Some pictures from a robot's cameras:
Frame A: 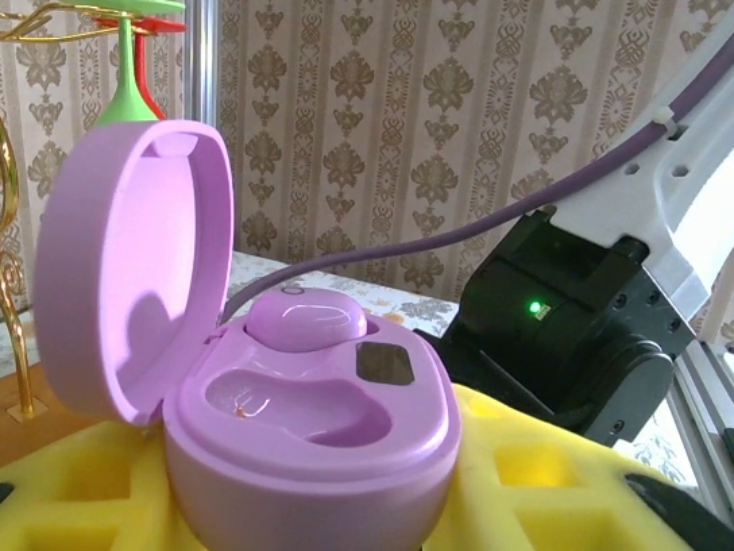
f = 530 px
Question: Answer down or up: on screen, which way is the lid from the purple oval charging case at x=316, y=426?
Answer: up

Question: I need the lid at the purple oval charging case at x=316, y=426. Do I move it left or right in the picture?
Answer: right

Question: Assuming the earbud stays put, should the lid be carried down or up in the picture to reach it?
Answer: down

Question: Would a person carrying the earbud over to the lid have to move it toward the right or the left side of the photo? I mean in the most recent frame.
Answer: left

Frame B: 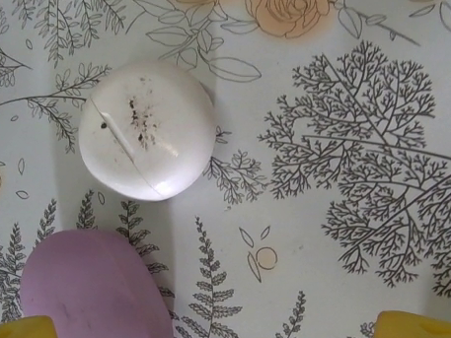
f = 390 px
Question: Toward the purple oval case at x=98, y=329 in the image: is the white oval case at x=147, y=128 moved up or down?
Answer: down

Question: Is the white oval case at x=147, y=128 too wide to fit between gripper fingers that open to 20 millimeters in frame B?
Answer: yes

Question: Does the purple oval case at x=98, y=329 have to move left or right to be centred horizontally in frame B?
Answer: right

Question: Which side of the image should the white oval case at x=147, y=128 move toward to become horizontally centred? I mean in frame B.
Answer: right

